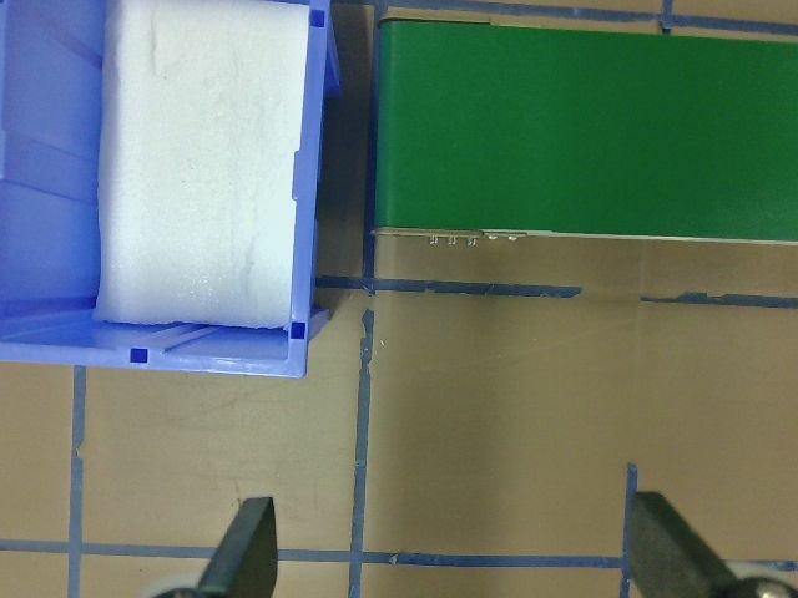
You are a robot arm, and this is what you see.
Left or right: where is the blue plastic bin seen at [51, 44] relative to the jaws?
left
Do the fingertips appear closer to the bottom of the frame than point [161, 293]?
yes
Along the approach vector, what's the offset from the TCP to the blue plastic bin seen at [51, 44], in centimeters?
24.8
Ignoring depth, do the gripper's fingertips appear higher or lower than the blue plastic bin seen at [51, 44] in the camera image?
lower
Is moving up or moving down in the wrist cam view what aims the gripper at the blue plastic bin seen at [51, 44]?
up
